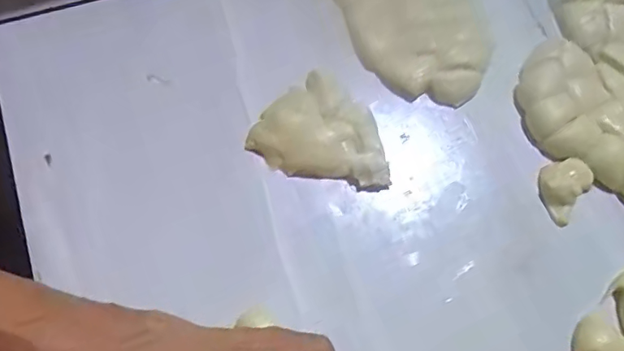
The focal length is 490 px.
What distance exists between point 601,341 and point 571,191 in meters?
0.12

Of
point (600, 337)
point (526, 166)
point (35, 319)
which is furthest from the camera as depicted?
point (526, 166)

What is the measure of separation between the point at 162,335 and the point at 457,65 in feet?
1.07

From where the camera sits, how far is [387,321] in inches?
15.41

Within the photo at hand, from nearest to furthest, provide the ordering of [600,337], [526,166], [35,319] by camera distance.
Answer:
[35,319] < [600,337] < [526,166]

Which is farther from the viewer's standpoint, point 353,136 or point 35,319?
point 353,136

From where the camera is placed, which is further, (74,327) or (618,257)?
(618,257)

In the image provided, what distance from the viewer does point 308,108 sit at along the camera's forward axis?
419 millimetres

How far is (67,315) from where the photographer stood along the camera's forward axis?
278mm

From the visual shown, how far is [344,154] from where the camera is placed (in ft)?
1.34

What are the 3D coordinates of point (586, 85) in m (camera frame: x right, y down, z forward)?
(0.247, -0.081, 0.441)

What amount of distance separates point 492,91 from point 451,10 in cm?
8.8

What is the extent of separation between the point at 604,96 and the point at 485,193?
0.476 feet

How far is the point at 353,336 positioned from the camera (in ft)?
1.28

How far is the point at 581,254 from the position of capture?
0.40 meters

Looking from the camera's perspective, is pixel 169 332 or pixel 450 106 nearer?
pixel 169 332

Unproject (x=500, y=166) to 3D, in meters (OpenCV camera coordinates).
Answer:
(0.164, -0.008, 0.429)

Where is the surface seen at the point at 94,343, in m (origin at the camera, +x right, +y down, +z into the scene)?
(-0.120, 0.093, 0.271)

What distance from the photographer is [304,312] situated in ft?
1.29

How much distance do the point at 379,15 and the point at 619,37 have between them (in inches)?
9.02

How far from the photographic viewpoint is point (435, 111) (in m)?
0.44

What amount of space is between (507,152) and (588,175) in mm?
68

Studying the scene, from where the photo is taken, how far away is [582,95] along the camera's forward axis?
436mm
